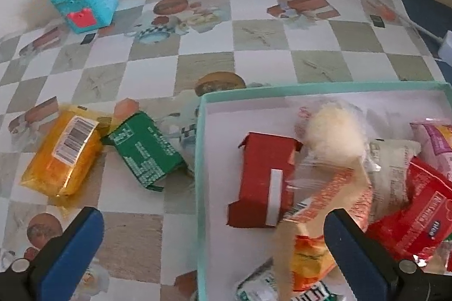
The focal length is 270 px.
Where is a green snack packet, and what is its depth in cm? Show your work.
Location: (150, 157)
Edges: (128, 167), (165, 138)
Apparent size = √((165 − 128)² + (167 − 138)²) = 47 px
Actual size ≈ 4.1 cm
Distance from the camera = focal length × actual size / apparent size = 270 × 4.1 / 47 = 23.6 cm
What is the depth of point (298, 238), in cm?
12.3
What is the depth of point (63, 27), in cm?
38.4
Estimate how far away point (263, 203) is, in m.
0.19
